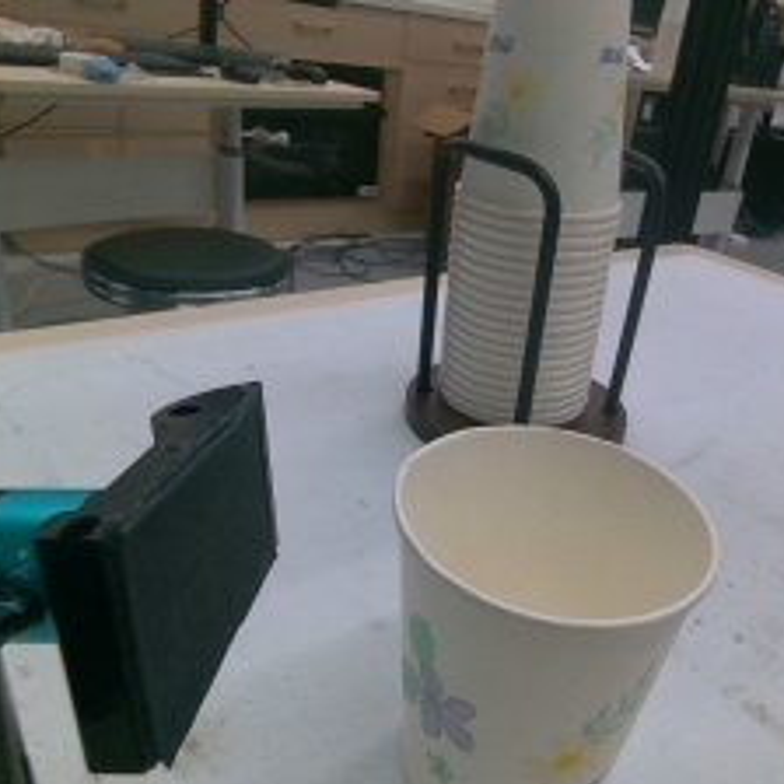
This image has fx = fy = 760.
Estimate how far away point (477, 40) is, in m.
2.826
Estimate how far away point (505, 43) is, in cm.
28.4
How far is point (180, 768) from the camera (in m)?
0.183
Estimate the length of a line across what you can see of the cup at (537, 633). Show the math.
True span ≈ 5.5 cm
Edge pixels: (404, 633), (677, 633)
Span in pixels = 677 − 404 = 273 px
